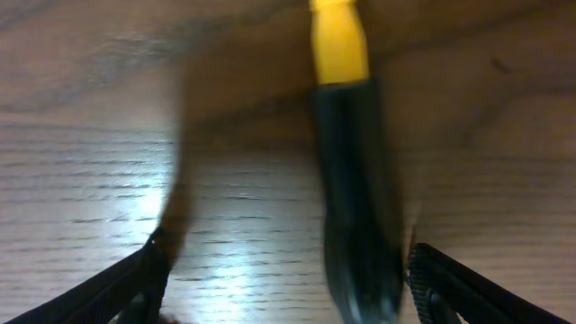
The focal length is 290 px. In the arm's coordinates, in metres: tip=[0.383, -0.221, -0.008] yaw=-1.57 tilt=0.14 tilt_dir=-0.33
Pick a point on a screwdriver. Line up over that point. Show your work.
Screwdriver: at (363, 220)
Where the gripper would land: (284, 260)
Gap right in the picture: about 0.019 m
Gap up in the picture: about 0.025 m
Picture right, in the arm's axes = (cos(yaw), sin(yaw)) = (cos(-1.57), sin(-1.57)) = (0.001, -1.000)
Picture up, in the arm's axes = (-sin(yaw), cos(yaw)) = (1.000, 0.001)
Move = gap right * picture right + gap up * picture up = 0.019 * (0.001, -1.000) + 0.025 * (1.000, 0.001) = (0.025, -0.019) m
New position = tip + move = (0.383, -0.221) + (0.025, -0.019) = (0.408, -0.240) m
Length of the move = sqrt(0.025^2 + (-0.019)^2) = 0.031 m
Already lined up (within 0.02 m)? 0.031 >= 0.02, so no
